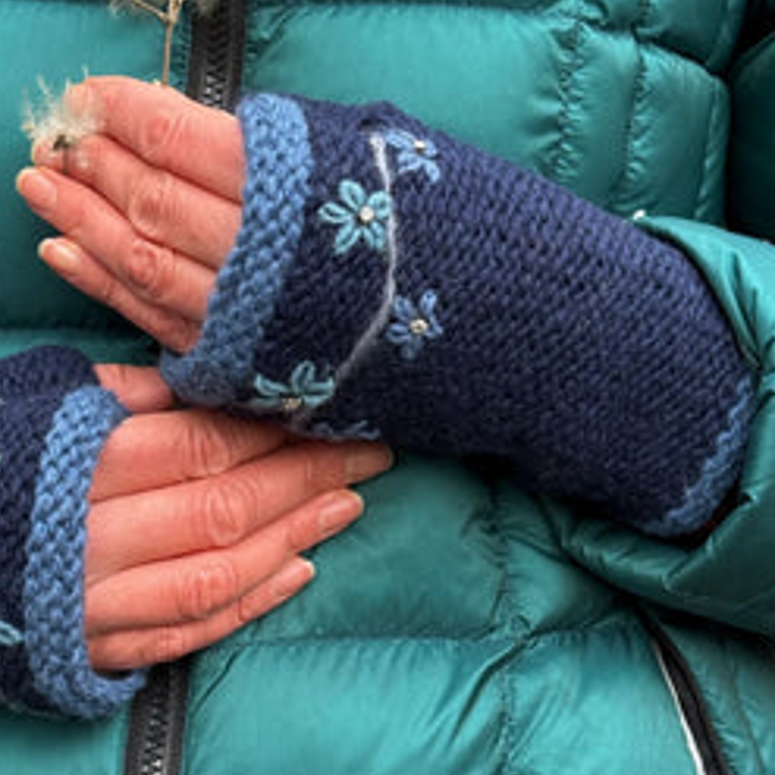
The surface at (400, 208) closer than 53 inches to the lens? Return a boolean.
True
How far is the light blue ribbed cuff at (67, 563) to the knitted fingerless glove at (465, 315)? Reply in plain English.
The real-world distance between the light blue ribbed cuff at (67, 563) and the knitted fingerless glove at (465, 315) is approximately 5.4 inches.
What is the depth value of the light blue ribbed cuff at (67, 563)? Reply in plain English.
By my estimate, the light blue ribbed cuff at (67, 563) is 26.6 inches from the camera.
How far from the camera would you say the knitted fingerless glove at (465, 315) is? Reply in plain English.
The z-distance from the camera to the knitted fingerless glove at (465, 315) is 26.8 inches.
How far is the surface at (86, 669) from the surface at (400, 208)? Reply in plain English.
A straight line from the surface at (86, 669) to the surface at (400, 208) would be 6.4 inches long.
